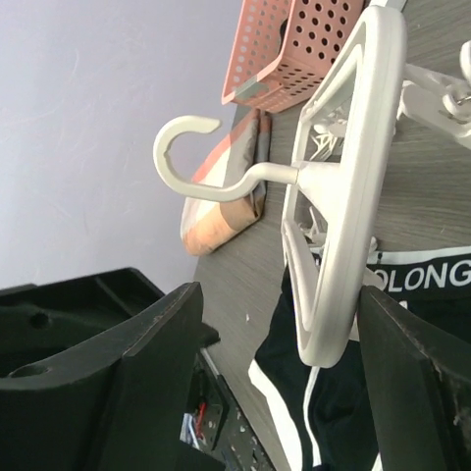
(1) Which image half, left or right, should the arm drop a lid in so it is on the other side from the white clip at <436, 105>?
Solution: left
(2) Is the gripper's right side, from the camera's view, the side facing the white clip at <436, 105>?
Solution: yes
